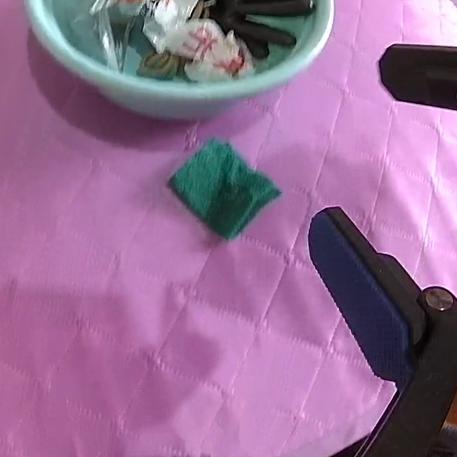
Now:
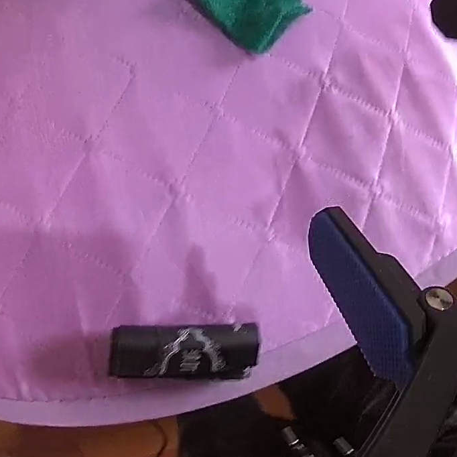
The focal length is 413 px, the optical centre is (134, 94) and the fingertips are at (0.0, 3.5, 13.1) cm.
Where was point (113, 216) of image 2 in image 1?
[102, 379]
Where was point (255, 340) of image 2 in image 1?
out of view
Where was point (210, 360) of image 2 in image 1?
out of view
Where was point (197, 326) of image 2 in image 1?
out of view
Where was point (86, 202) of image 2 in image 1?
[79, 368]
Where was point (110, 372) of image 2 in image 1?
out of view
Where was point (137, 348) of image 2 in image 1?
out of view
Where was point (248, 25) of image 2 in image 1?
[221, 213]
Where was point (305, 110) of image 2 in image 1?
[269, 287]
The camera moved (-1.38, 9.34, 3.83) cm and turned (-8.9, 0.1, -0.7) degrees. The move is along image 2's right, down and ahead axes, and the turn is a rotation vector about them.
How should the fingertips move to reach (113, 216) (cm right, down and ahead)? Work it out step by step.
Same point in image 1: (102, 379)
Lens distortion: too large to triangulate
Depth: about 23.7 cm
Right of the camera: about -1.2 cm
Down from the camera: about 7.3 cm
Offset = (right, down, depth) - fingertips = (-1.2, 7.3, 23.7) - (0.0, 3.5, 13.1) = (-1.2, 3.8, 10.6) cm
Would closing now pinch that exact spot? no
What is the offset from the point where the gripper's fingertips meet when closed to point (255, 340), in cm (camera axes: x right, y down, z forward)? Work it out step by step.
Same point in image 1: out of view, so can't triangulate
Depth: about 18.3 cm
Right of the camera: about 6.4 cm
Down from the camera: about 12.9 cm
Offset = (right, down, depth) - fingertips = (6.4, 12.9, 18.3) - (0.0, 3.5, 13.1) = (6.4, 9.4, 5.2) cm
Would closing now pinch that exact spot? no
